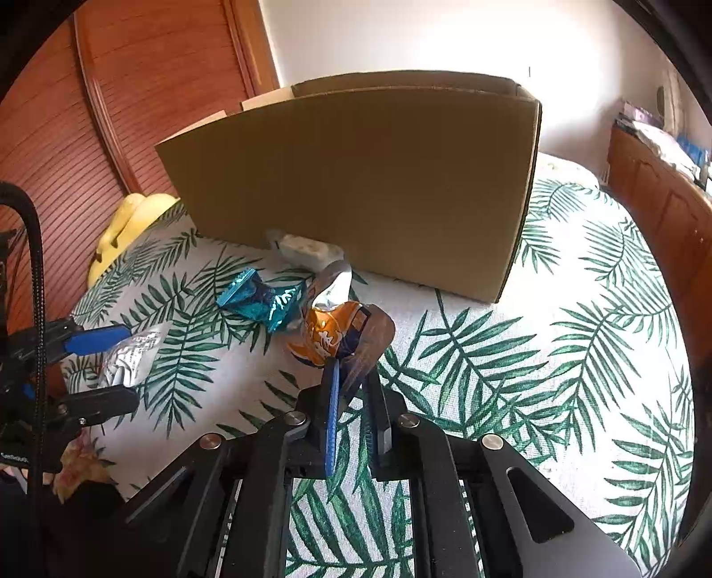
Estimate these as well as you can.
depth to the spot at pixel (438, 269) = 14.8 cm
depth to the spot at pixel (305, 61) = 135.4 cm
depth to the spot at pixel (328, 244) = 17.5 cm
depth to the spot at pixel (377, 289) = 17.2 cm
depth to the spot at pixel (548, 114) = 109.7 cm
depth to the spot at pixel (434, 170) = 10.4 cm
